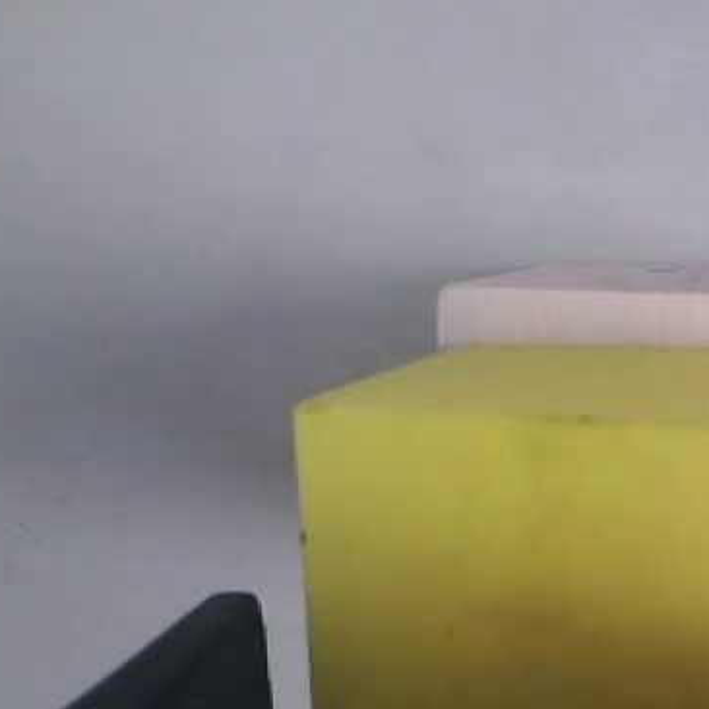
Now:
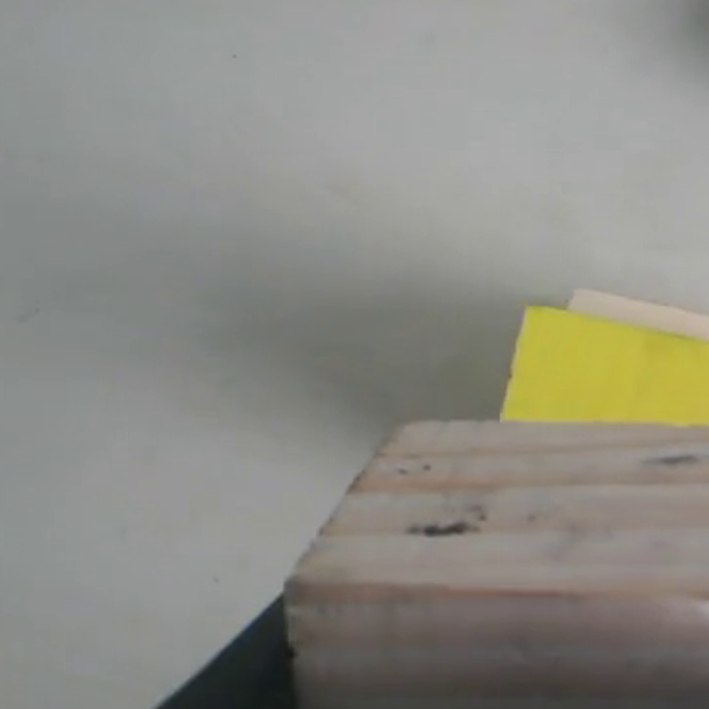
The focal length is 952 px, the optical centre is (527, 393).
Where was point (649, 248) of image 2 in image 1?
[574, 167]
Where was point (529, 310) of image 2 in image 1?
[303, 412]
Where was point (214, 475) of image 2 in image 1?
[97, 578]
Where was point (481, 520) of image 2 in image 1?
moved
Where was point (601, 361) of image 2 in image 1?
[450, 487]
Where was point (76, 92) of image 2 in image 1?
out of view
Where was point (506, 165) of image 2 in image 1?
[350, 91]
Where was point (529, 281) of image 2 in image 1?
[421, 250]
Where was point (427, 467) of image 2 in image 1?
moved
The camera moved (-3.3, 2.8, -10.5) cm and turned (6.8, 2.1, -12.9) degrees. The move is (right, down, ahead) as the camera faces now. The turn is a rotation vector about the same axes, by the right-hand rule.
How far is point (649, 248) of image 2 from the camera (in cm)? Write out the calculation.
In image 1: (574, 167)
Lens distortion: small
With the camera's turn undone = (574, 167) rotated by (-6.8, -2.1, 12.9) degrees = (574, 295)
Parallax in x = 574 - 649 = -75 px
Pixels from centre = 574 - 527 = 47 px
Depth = (focal length * move right - pixels from centre * move ahead) / parallax = (952 * (-3.3) - 47 * (-10.5)) / (-75) = (-3141.6 - (-493.5)) / (-75) = -2648.1 / (-75) = 35.3 cm
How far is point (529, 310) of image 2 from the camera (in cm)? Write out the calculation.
In image 1: (303, 412)
Lens distortion: small
With the camera's turn undone = (303, 412) rotated by (-6.8, -2.1, 12.9) degrees = (253, 470)
Parallax in x = 253 - 529 = -276 px
Pixels from centre = 253 - 527 = -274 px
Depth = (focal length * move right - pixels from centre * move ahead) / parallax = (952 * (-3.3) - (-274) * (-10.5)) / (-276) = (-3141.6 - 2877) / (-276) = -6018.6 / (-276) = 21.8 cm
